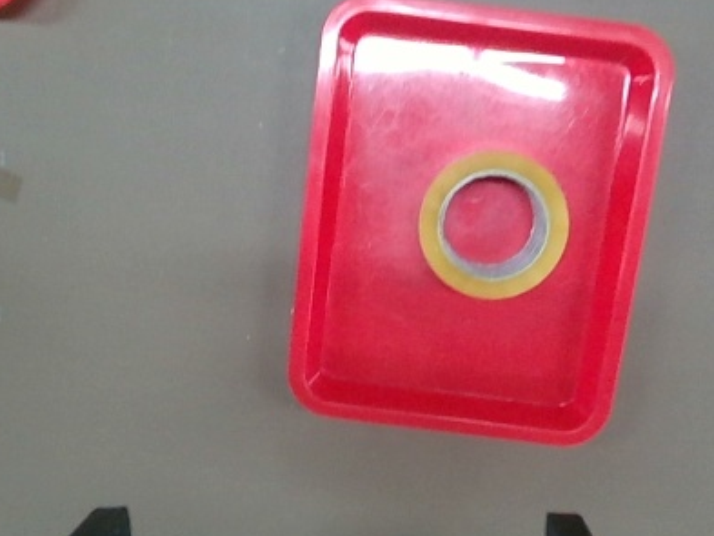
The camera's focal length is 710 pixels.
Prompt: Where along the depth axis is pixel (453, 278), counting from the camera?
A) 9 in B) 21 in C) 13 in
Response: B)

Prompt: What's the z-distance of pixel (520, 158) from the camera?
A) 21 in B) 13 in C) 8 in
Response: A)

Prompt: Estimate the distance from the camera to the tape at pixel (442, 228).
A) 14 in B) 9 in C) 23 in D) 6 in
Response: C)

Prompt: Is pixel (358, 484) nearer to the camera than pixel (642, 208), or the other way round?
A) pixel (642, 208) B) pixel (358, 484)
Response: A)

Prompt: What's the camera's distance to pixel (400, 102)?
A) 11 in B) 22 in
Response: B)

